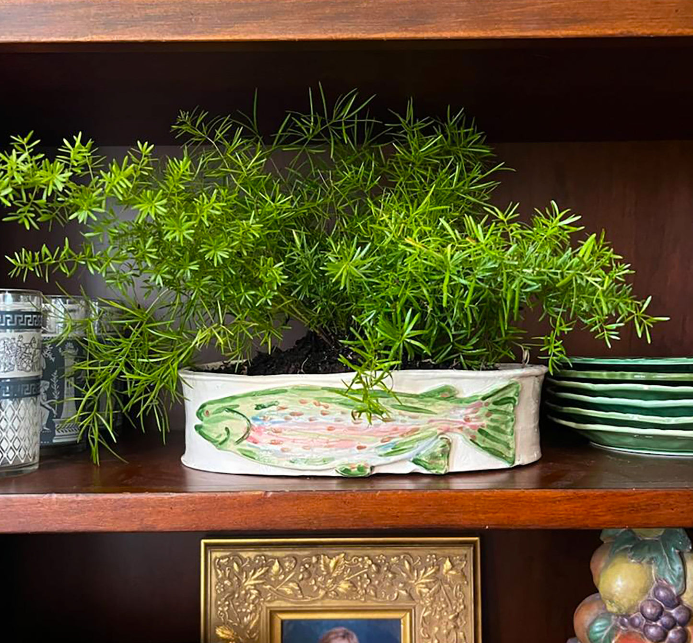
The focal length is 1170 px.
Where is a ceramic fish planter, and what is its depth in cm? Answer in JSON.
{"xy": [350, 440], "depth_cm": 93.0}
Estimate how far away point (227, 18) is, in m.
0.900
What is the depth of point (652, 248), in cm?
124.7
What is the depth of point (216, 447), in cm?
95.5
